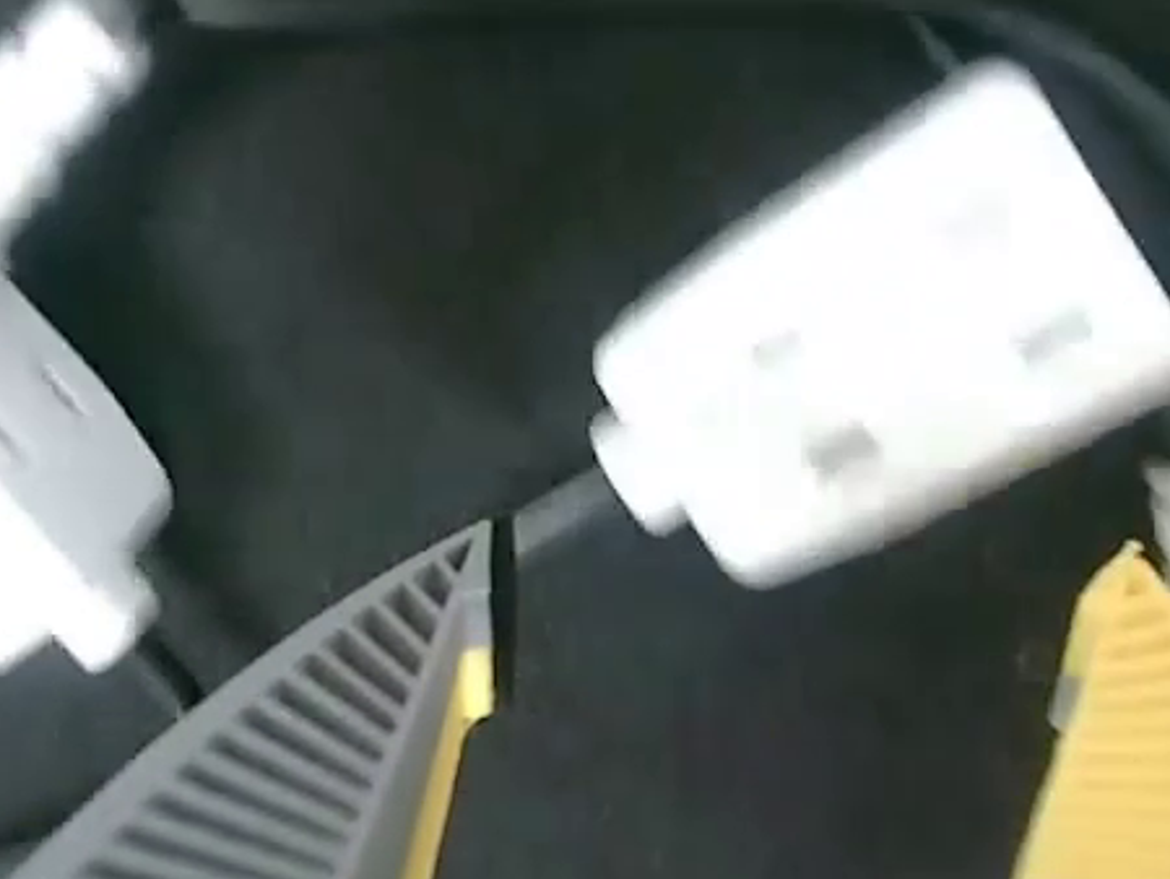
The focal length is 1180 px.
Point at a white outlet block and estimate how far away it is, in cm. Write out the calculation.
Location: (937, 313)
Edges: (630, 502), (1109, 209)
Apparent span = √((1109 - 630)² + (502 - 209)²) = 562 px
Physical span ≈ 5.2 cm
Depth = focal length · physical span / apparent span = 1180 · 5.2 / 562 = 10.9 cm
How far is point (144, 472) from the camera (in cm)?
13.5
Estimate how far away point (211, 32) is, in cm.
12.3
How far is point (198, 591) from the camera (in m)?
0.143
